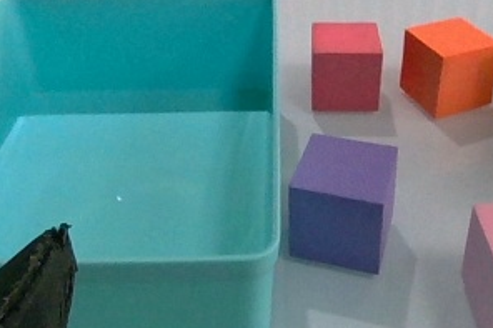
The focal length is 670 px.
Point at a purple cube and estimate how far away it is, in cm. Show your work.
Position in the image: (340, 202)
Edge pixels: (330, 264), (350, 141)
Size in pixels = √((350 - 330)² + (264 - 141)²) = 125 px
Physical size ≈ 7.9 cm
Depth = focal length × physical size / size in pixels = 670 × 7.9 / 125 = 42.3 cm
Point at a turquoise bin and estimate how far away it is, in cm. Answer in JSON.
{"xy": [110, 112], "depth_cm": 58.3}
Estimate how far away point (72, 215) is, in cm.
47.0
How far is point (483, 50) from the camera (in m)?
0.545
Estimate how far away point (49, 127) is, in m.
0.565
